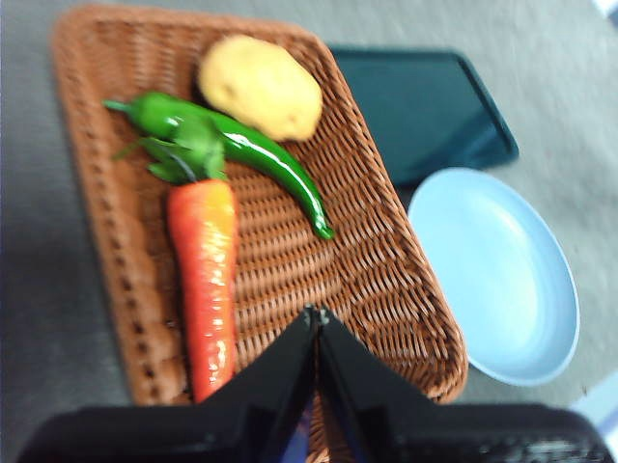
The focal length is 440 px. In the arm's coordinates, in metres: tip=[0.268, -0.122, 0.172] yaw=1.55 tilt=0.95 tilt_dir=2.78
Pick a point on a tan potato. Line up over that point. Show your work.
Tan potato: at (249, 77)
Going straight down, the gripper lands at: (202, 401)
Gap right in the image ≈ -0.009 m (as if seen from straight overhead; perspective puts the point's pixel right of the landing spot)
Gap up in the image ≈ 0.193 m
Image right, in the arm's axes = (cos(yaw), sin(yaw)) = (cos(1.55), sin(1.55)) = (0.021, 1.000)
Image up, in the arm's axes = (-sin(yaw), cos(yaw)) = (-1.000, 0.021)
Move = gap right × image right + gap up × image up = -0.009 × (0.021, 1.000) + 0.193 × (-1.000, 0.021) = (-0.193, -0.005) m
Target = tip + move = (0.268, -0.122) + (-0.193, -0.005) = (0.075, -0.127) m
Length of the move = √((-0.193)² + (-0.005)²) = 0.193 m
Already lined up (within 0.02 m)? 0.193 ≥ 0.02, so no
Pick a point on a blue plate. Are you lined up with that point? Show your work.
Blue plate: at (494, 255)
Going straight down, the gripper lands at: (202, 401)
Gap right in the image ≈ 0.266 m
Gap up in the image ≈ 0.151 m
Image right, in the arm's axes = (cos(yaw), sin(yaw)) = (cos(1.55), sin(1.55)) = (0.021, 1.000)
Image up, in the arm's axes = (-sin(yaw), cos(yaw)) = (-1.000, 0.021)
Move = gap right × image right + gap up × image up = 0.266 × (0.021, 1.000) + 0.151 × (-1.000, 0.021) = (-0.145, 0.269) m
Target = tip + move = (0.268, -0.122) + (-0.145, 0.269) = (0.123, 0.147) m
Length of the move = √((-0.145)² + 0.269²) = 0.306 m
Lined up (within 0.02 m)? 0.306 ≥ 0.02, so no
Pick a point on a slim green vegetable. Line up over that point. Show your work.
Slim green vegetable: at (161, 115)
Going straight down, the gripper lands at: (202, 401)
Gap right in the image ≈ -0.056 m
Gap up in the image ≈ 0.166 m
Image right, in the arm's axes = (cos(yaw), sin(yaw)) = (cos(1.55), sin(1.55)) = (0.021, 1.000)
Image up, in the arm's axes = (-sin(yaw), cos(yaw)) = (-1.000, 0.021)
Move = gap right × image right + gap up × image up = -0.056 × (0.021, 1.000) + 0.166 × (-1.000, 0.021) = (-0.167, -0.053) m
Target = tip + move = (0.268, -0.122) + (-0.167, -0.053) = (0.101, -0.175) m
Length of the move = √((-0.167)² + (-0.053)²) = 0.175 m
Already lined up (within 0.02 m)? 0.175 ≥ 0.02, so no
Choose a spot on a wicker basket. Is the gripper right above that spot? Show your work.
Wicker basket: at (114, 52)
Going straight down, the gripper lands at: (202, 401)
Gap right in the image ≈ -0.092 m
Gap up in the image ≈ 0.201 m
Image right, in the arm's axes = (cos(yaw), sin(yaw)) = (cos(1.55), sin(1.55)) = (0.021, 1.000)
Image up, in the arm's axes = (-sin(yaw), cos(yaw)) = (-1.000, 0.021)
Move = gap right × image right + gap up × image up = -0.092 × (0.021, 1.000) + 0.201 × (-1.000, 0.021) = (-0.203, -0.088) m
Target = tip + move = (0.268, -0.122) + (-0.203, -0.088) = (0.065, -0.210) m
Length of the move = √((-0.203)² + (-0.088)²) = 0.221 m
Lined up (within 0.02 m)? 0.221 ≥ 0.02, so no
